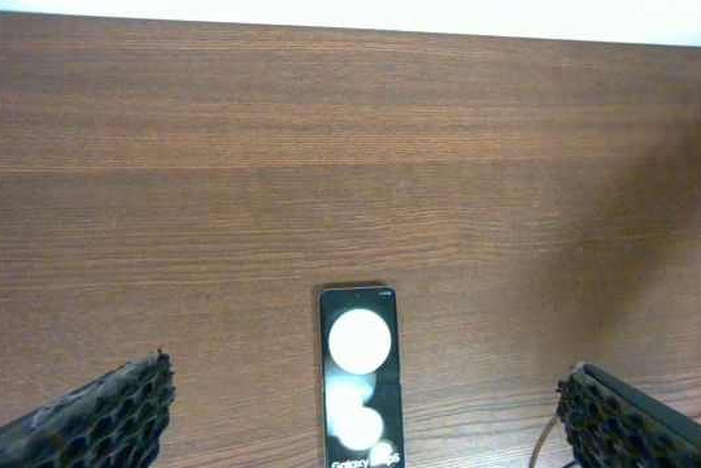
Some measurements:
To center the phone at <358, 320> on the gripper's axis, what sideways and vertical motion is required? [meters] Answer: left by 0.015 m / down by 0.166 m
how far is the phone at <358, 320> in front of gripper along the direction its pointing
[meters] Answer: about 0.239 m
